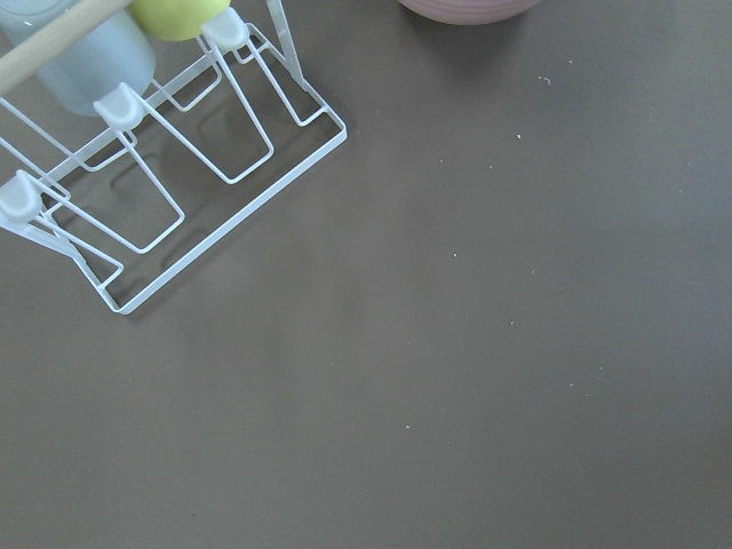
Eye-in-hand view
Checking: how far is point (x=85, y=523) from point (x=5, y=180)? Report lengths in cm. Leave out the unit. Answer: 28.4
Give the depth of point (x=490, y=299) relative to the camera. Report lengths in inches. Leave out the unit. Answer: 15.8
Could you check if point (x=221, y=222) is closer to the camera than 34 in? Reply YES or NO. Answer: YES.
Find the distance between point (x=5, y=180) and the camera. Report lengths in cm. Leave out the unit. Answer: 44.4
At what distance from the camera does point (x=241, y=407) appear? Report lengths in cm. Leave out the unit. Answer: 39.6
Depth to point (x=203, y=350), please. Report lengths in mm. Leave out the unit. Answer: 406
